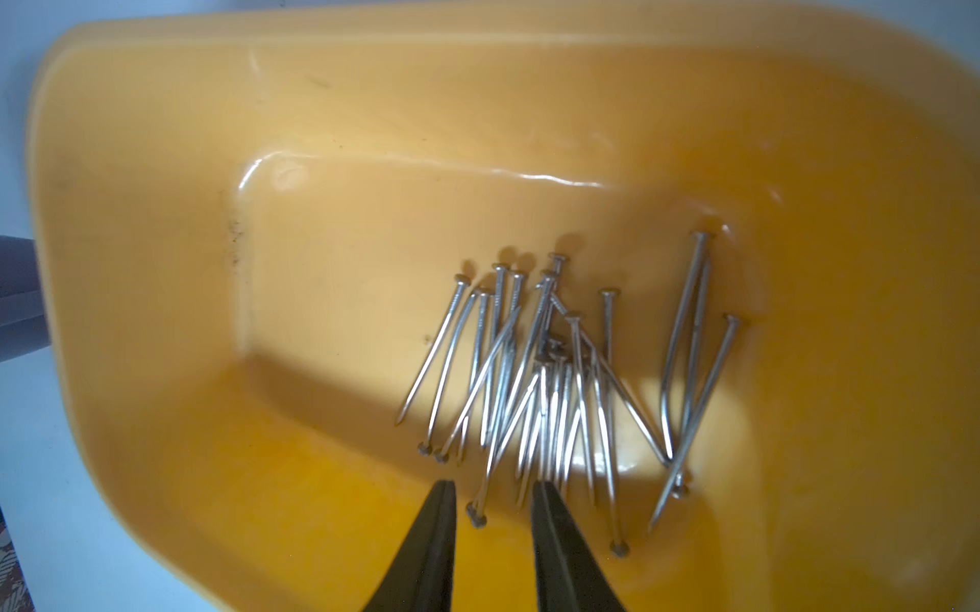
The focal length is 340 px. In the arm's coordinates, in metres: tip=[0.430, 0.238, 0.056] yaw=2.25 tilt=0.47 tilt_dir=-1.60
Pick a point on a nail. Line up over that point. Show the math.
Nail: at (733, 320)
Spot straight below the gripper: (530, 428)
Offset right in the image ≈ 0.060 m
Offset up in the image ≈ 0.045 m
Image right, in the arm's axes = (cos(yaw), sin(yaw)) = (cos(2.25), sin(2.25)) = (-0.628, 0.778)
Image up, in the arm's axes = (-sin(yaw), cos(yaw)) = (-0.778, -0.628)
Move = offset right * image right + offset up * image up = 0.060 * (-0.628, 0.778) + 0.045 * (-0.778, -0.628) = (-0.073, 0.018) m
New position = tip + move = (0.430, 0.238) + (-0.073, 0.018) = (0.357, 0.256) m
Distance to move = sqrt((-0.073)^2 + 0.018^2) = 0.075 m
Already lined up (within 0.02 m)? 0.075 >= 0.02, so no
